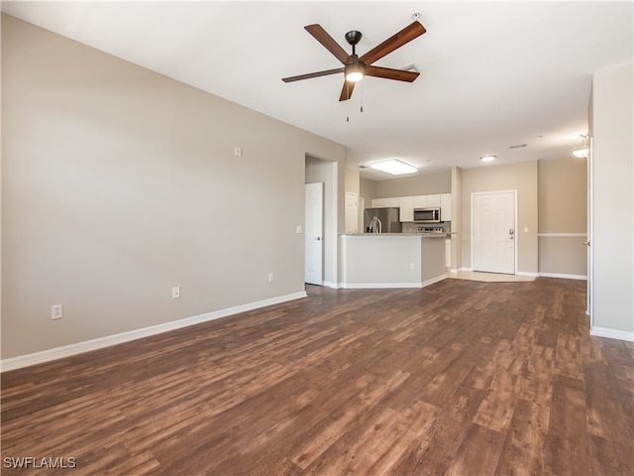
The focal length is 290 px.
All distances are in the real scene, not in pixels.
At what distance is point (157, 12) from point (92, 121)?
3.72ft

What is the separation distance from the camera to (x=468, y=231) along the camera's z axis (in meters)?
7.68

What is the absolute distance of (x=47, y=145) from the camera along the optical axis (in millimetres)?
2436

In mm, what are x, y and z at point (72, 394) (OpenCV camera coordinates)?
(-1626, 1039, 1958)

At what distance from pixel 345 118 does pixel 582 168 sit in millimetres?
5674

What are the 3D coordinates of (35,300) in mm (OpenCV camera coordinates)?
(-2292, 512, 2391)

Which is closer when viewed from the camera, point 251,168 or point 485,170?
point 251,168

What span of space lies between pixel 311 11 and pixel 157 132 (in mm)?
1955

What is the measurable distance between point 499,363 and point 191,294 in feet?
10.2

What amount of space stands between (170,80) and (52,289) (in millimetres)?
2338

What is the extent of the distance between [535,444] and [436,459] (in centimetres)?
54

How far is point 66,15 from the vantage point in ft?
7.47

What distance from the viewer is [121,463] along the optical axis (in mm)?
1362

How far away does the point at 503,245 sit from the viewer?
23.6 ft

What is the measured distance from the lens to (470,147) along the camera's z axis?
5.67 m

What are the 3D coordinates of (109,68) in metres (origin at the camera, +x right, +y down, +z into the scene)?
(-1.95, -1.59, 2.77)

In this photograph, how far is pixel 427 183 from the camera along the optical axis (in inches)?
327

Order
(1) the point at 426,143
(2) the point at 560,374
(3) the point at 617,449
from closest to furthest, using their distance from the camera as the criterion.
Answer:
(3) the point at 617,449, (2) the point at 560,374, (1) the point at 426,143

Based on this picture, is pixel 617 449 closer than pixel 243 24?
Yes

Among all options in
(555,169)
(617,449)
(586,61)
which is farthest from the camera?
(555,169)

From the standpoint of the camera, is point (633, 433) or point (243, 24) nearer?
point (633, 433)

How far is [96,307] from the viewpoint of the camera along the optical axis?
8.86ft

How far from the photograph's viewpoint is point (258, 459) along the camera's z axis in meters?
1.39
